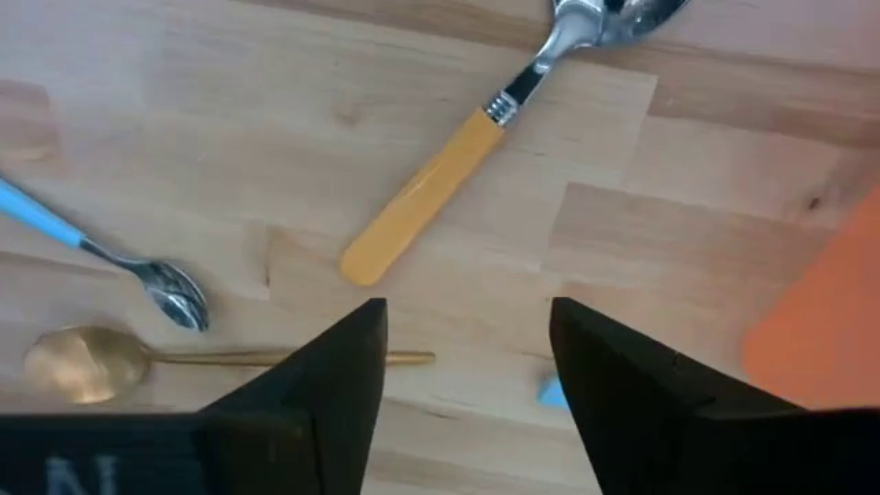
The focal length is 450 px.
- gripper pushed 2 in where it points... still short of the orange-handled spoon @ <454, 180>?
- Yes
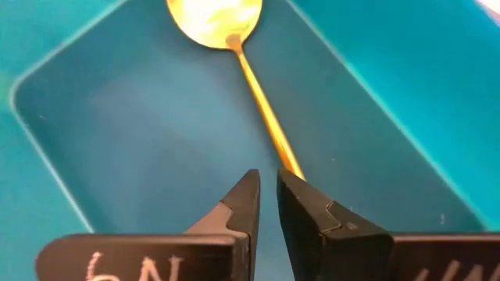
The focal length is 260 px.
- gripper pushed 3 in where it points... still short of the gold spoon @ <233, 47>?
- No
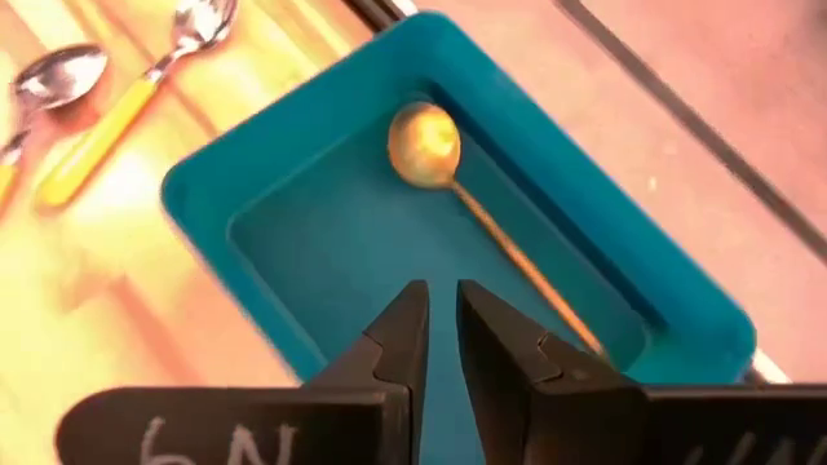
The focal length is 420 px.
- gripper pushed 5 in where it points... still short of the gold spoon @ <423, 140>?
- Yes
